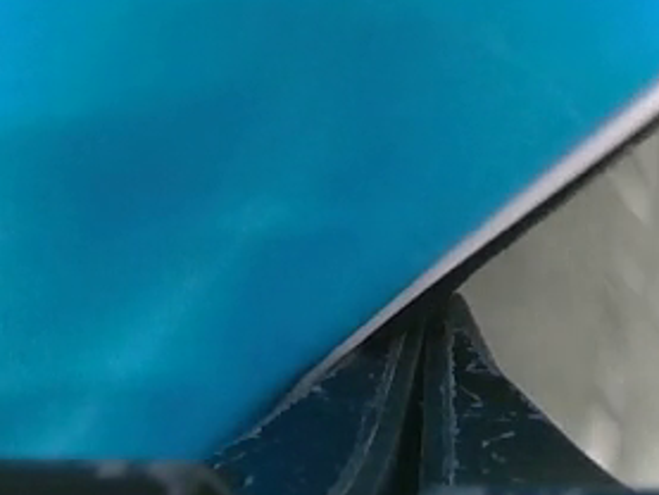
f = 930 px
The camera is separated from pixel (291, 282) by 6 inches.
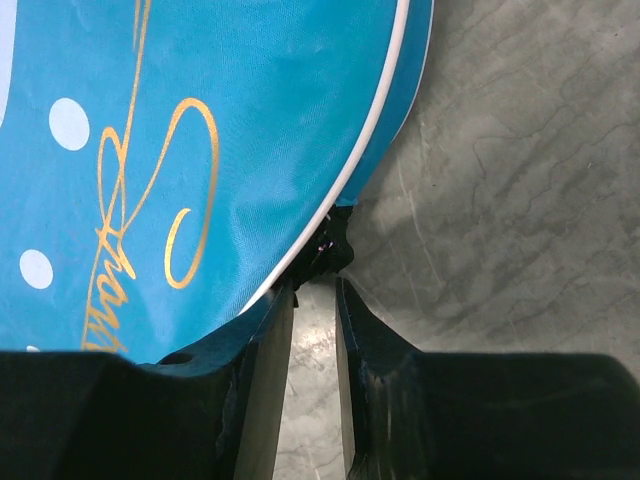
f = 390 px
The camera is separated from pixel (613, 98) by 4 inches.
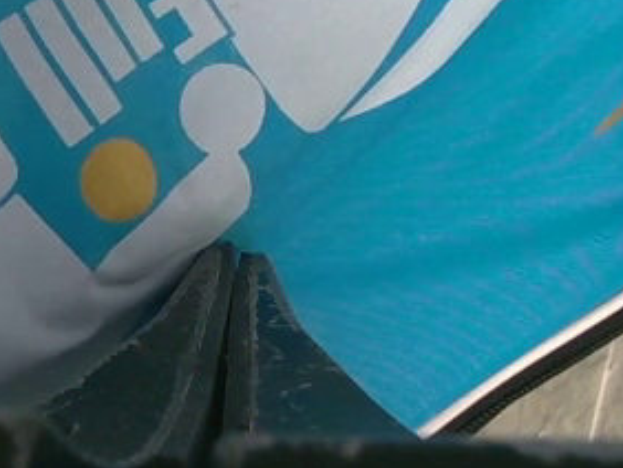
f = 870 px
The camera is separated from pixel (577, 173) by 8 inches.
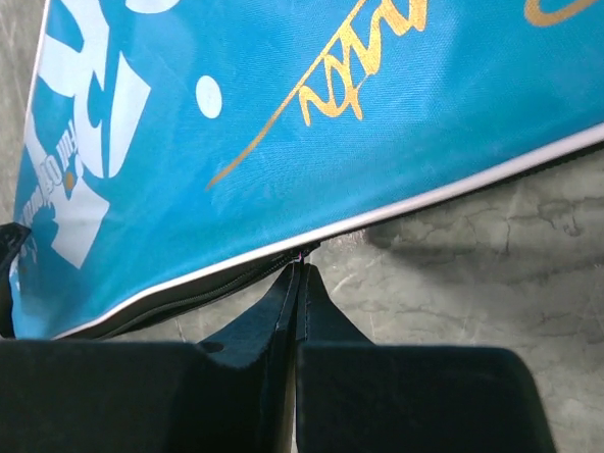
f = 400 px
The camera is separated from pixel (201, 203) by 7 inches.
